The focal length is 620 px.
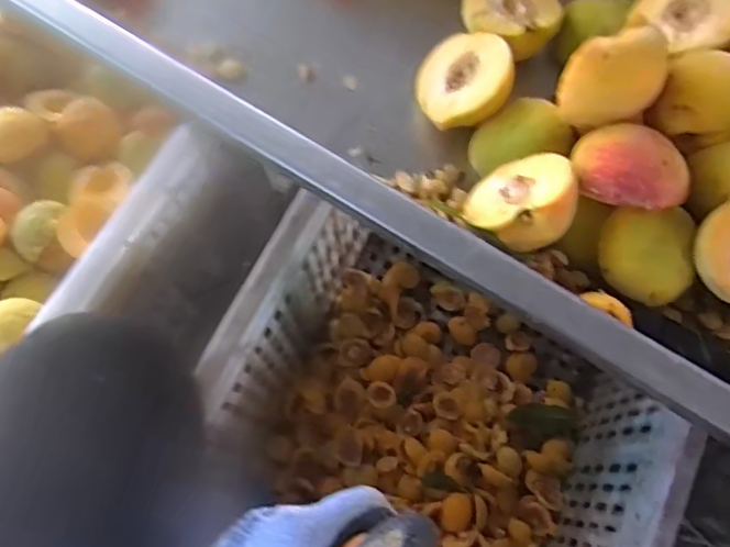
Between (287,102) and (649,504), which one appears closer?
(287,102)

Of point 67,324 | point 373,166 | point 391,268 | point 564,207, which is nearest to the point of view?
point 564,207

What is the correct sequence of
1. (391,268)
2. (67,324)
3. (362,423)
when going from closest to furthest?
(67,324)
(362,423)
(391,268)

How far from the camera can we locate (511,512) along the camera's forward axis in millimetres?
640

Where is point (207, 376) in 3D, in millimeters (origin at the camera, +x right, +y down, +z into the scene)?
(-122, 80, 477)

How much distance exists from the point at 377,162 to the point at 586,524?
396mm

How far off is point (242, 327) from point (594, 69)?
12.42 inches

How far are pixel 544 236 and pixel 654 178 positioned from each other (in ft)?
0.197

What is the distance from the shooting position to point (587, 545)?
53.4 centimetres

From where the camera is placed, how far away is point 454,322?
0.767m

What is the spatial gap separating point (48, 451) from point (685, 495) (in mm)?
448

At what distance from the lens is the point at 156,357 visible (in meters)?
0.460

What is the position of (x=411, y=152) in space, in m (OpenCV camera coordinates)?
(0.030, -0.077, 0.392)

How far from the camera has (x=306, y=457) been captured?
0.694m

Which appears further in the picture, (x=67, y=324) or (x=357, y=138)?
(x=67, y=324)

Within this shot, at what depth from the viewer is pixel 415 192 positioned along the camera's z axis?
1.211ft

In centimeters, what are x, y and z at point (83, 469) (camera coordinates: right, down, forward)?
(-19.6, 13.7, 42.9)

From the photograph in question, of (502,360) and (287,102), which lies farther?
(502,360)

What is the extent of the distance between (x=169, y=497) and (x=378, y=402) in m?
0.292

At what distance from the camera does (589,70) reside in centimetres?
31.9

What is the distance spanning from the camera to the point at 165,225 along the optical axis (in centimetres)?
58.7

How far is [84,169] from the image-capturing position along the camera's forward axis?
604 mm

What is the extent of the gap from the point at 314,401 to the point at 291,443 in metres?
0.053
